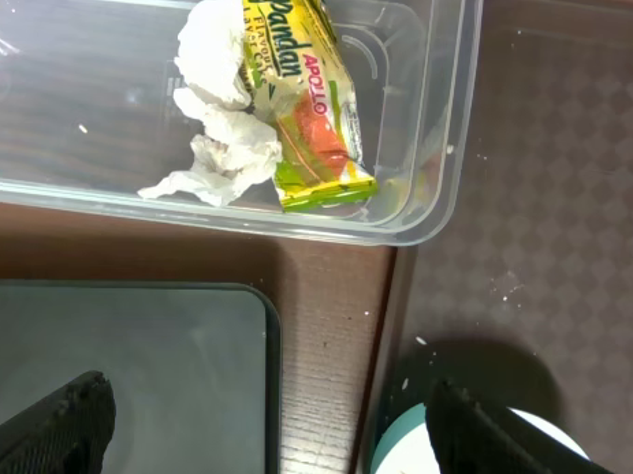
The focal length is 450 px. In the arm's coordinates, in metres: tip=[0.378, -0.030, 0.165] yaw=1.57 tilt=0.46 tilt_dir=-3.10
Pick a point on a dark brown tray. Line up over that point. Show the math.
Dark brown tray: at (546, 295)
Spot straight below the gripper: (272, 299)
Gap right in the picture: about 0.161 m
Gap up in the picture: about 0.004 m
Picture right, in the arm's axes = (cos(yaw), sin(yaw)) = (cos(1.57), sin(1.57)) = (0.001, 1.000)
Picture up, in the arm's axes = (-sin(yaw), cos(yaw)) = (-1.000, 0.001)
Move = gap right * picture right + gap up * picture up = 0.161 * (0.001, 1.000) + 0.004 * (-1.000, 0.001) = (-0.004, 0.161) m
Goal = tip + move = (0.378, -0.030) + (-0.004, 0.161) = (0.374, 0.131) m
Distance to move = sqrt((-0.004)^2 + 0.161^2) = 0.161 m
Lined up to begin with (within 0.02 m)? 0.161 >= 0.02, so no
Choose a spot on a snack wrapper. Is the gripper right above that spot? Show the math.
Snack wrapper: at (294, 71)
Spot straight below the gripper: (272, 299)
Gap right in the picture: about 0.011 m
Gap up in the picture: about 0.127 m
Picture right, in the arm's axes = (cos(yaw), sin(yaw)) = (cos(1.57), sin(1.57)) = (0.001, 1.000)
Picture up, in the arm's axes = (-sin(yaw), cos(yaw)) = (-1.000, 0.001)
Move = gap right * picture right + gap up * picture up = 0.011 * (0.001, 1.000) + 0.127 * (-1.000, 0.001) = (-0.127, 0.011) m
Goal = tip + move = (0.378, -0.030) + (-0.127, 0.011) = (0.251, -0.019) m
Distance to move = sqrt((-0.127)^2 + 0.011^2) = 0.127 m
Lined up (within 0.02 m)? 0.127 >= 0.02, so no
